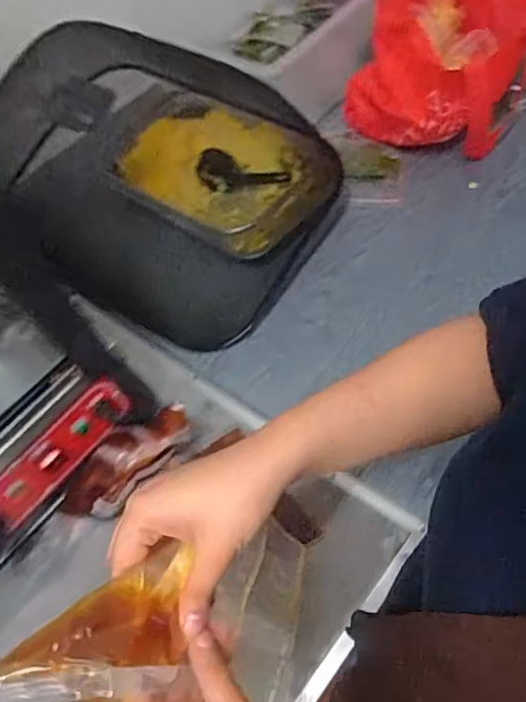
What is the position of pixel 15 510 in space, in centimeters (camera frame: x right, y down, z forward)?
(-23.9, 16.5, 60.9)

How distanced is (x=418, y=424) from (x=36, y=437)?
1.273ft

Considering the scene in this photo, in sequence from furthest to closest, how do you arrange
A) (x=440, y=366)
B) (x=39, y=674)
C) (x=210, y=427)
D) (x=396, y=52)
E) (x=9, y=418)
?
1. (x=396, y=52)
2. (x=210, y=427)
3. (x=9, y=418)
4. (x=440, y=366)
5. (x=39, y=674)

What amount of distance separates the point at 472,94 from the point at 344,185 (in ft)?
0.674

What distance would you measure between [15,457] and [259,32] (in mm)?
833

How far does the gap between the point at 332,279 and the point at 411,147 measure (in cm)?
26.8

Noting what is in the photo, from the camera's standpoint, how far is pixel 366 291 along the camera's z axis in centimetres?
76.4

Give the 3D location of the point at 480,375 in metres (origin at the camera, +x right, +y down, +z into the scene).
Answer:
(0.153, 0.018, 0.382)

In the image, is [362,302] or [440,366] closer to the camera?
[440,366]

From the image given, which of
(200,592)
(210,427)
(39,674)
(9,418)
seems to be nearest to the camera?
(39,674)

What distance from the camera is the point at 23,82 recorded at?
36.15 inches

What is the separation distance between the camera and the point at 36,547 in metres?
0.655

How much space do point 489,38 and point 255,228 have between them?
16.46 inches

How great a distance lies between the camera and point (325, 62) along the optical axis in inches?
37.06

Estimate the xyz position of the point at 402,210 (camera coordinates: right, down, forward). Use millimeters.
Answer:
(205, -193, 832)

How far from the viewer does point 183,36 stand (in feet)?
5.805

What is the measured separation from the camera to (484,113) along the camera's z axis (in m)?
0.825

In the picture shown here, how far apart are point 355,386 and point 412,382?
0.131ft

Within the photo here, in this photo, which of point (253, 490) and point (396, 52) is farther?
point (396, 52)

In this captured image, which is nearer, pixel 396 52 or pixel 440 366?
pixel 440 366

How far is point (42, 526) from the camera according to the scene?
651 millimetres

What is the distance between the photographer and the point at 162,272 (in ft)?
2.661

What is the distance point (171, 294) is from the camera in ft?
2.660
